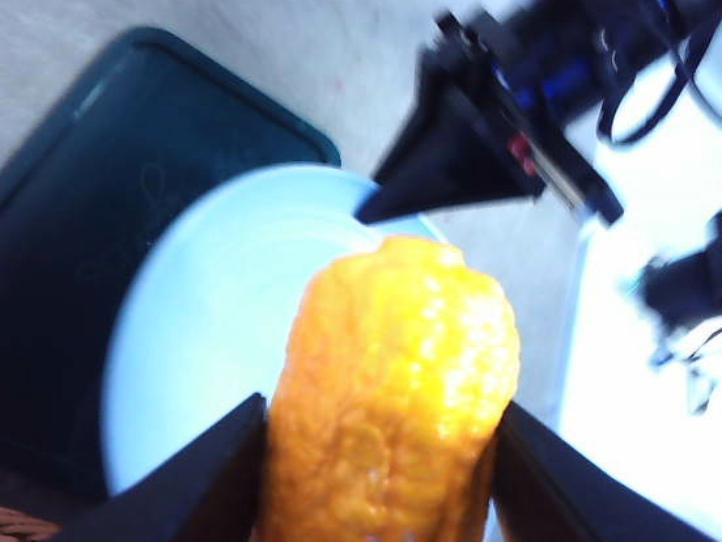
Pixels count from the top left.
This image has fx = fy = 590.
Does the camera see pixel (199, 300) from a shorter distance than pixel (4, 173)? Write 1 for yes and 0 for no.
1

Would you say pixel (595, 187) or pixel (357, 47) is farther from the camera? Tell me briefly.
Pixel (357, 47).

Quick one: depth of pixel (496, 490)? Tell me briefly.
It's roughly 10.9 centimetres from the lens.

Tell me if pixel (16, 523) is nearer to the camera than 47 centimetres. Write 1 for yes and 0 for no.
1

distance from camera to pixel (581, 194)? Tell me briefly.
The camera is 23.9 centimetres from pixel (581, 194).

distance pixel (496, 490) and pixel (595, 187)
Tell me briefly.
Close to 16.4 centimetres.

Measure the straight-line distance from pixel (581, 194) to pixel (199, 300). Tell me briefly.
They're about 16.0 centimetres apart.

